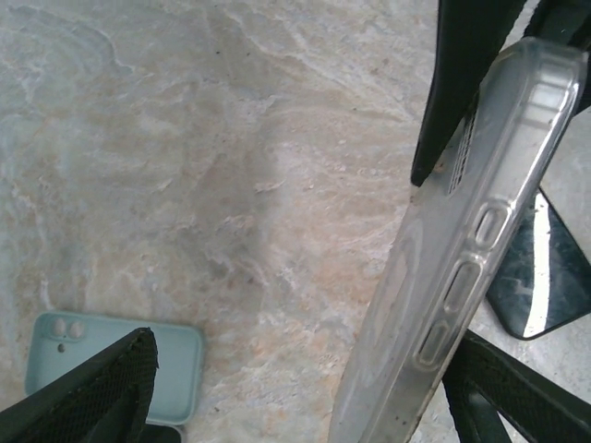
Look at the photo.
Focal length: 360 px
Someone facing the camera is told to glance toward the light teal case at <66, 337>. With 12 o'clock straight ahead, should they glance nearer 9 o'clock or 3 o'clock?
3 o'clock

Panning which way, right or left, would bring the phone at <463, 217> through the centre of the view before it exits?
Right

